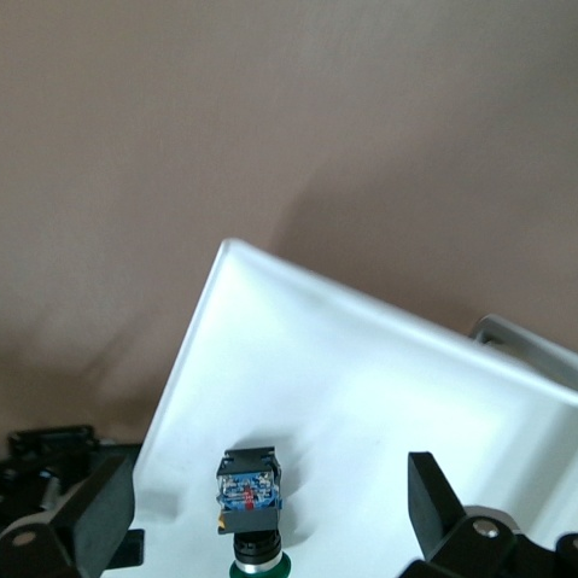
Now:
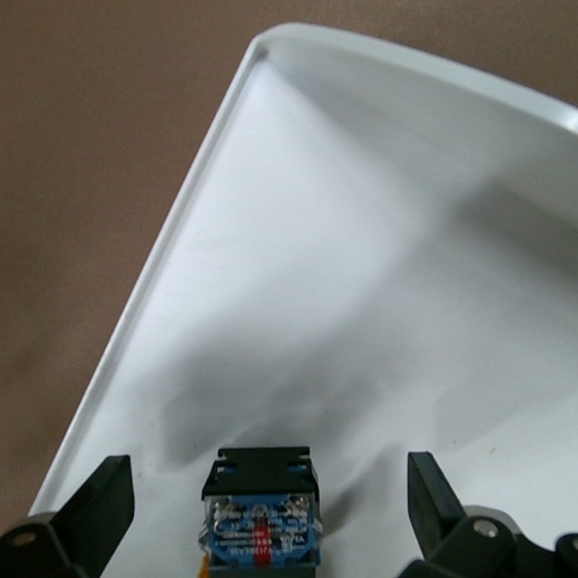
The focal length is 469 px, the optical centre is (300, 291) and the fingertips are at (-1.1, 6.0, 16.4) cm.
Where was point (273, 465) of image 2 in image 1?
[253, 458]
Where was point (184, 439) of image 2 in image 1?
[205, 447]
